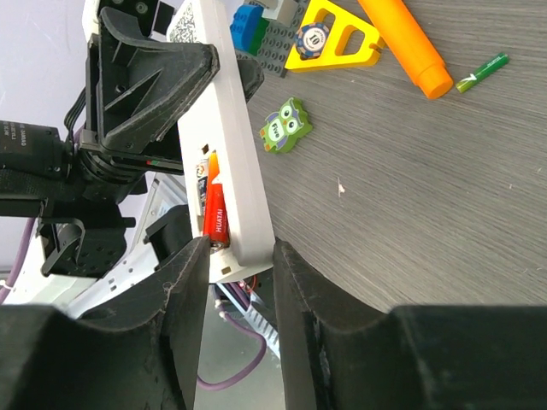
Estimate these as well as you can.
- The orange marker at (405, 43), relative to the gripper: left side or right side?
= right
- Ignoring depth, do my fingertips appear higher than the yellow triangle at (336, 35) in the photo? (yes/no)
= No.
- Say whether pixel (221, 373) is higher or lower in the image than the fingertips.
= Lower.
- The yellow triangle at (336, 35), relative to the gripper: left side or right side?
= right
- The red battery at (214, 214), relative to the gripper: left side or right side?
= left
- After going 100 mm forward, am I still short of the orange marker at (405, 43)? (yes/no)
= Yes.
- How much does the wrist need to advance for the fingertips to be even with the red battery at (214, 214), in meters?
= 0.015
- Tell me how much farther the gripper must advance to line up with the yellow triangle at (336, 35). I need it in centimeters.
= 34.9
